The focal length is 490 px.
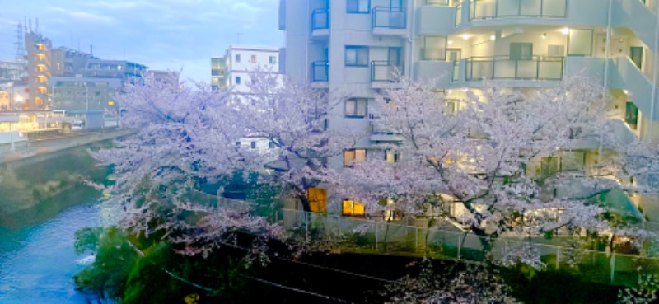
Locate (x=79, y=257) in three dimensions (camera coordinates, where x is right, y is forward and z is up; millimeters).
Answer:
(-9949, 19641, -4196)

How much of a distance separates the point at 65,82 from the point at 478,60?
2353 inches

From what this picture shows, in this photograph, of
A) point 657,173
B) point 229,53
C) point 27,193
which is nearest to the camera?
point 657,173

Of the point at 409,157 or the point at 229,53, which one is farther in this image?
the point at 229,53

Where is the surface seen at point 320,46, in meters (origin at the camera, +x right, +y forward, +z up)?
(-0.32, 18.27, 3.90)

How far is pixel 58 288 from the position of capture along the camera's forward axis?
672 inches

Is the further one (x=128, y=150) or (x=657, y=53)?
(x=128, y=150)

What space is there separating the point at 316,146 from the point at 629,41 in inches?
372

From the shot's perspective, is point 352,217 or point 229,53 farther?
point 229,53

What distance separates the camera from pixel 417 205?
1100cm

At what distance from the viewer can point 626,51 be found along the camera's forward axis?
14.2 m

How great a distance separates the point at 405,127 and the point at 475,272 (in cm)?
347

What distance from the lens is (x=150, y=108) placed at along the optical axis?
1580cm

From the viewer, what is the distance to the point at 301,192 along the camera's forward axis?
1283cm

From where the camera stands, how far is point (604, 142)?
41.9ft

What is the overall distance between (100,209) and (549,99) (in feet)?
65.5

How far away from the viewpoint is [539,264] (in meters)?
9.56

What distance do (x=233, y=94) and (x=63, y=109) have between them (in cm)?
5361

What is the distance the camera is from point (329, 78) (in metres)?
16.2

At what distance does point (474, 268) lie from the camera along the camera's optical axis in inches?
408

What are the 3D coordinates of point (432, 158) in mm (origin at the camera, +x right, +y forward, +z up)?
(2265, 10812, -144)

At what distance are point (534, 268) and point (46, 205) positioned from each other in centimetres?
2751

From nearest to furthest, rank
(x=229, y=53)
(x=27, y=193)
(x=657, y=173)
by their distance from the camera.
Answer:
(x=657, y=173) < (x=27, y=193) < (x=229, y=53)
